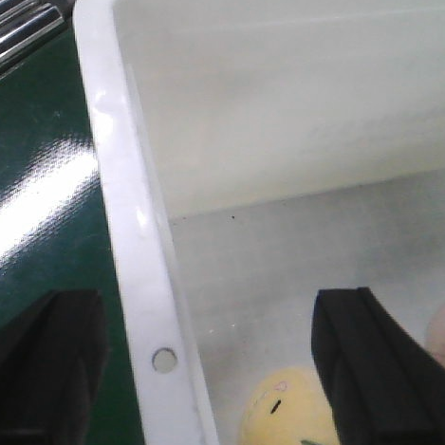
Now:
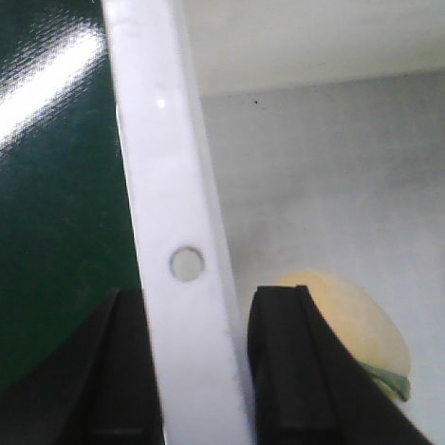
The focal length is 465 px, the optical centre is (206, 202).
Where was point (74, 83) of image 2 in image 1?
[75, 213]
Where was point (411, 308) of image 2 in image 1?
hidden
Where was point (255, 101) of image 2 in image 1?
[232, 217]
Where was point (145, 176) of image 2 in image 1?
[132, 303]
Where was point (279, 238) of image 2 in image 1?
[262, 340]
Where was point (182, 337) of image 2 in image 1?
[159, 418]
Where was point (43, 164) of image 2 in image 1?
[47, 286]
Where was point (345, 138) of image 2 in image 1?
[314, 244]
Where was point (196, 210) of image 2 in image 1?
[167, 325]
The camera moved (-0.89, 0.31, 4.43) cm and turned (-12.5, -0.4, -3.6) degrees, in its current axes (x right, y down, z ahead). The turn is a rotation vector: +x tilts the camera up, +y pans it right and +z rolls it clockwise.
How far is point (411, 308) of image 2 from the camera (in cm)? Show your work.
Match in image 1: hidden, so can't triangulate
Depth by eye ~ 30.7 cm
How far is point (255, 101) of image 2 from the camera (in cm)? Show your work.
Match in image 1: (232, 217)
Lens distortion: small
With the camera's turn undone = (232, 217) rotated by (12.5, 0.4, 3.6) degrees = (238, 116)
Parallax in x = 238 - 255 = -17 px
Pixels from centre = 238 - 206 = 32 px
Depth = (focal length * move right - pixels from centre * move ahead) / parallax = (465 * (-0.89) - 32 * 4.43) / (-17) = (-413.85 - 141.76) / (-17) = -555.61 / (-17) = 32.7 cm
